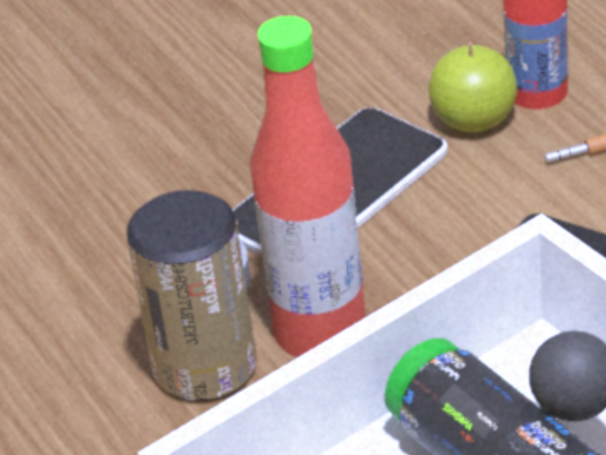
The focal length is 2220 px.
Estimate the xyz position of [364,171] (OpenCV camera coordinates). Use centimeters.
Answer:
(4.2, -3.8, 151.5)

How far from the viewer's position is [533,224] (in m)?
1.356

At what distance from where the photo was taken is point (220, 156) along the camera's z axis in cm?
155.6

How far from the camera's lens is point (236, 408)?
1259mm

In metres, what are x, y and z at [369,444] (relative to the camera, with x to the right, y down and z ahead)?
(0.040, 0.130, 1.328)

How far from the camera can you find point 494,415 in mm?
1250

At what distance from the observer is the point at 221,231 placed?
51.39 inches

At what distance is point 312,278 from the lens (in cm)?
134.6

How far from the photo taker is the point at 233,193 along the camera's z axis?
1524 mm

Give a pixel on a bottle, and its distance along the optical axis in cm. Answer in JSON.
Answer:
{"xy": [536, 24], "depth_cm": 151.5}

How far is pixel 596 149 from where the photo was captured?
151.3 centimetres
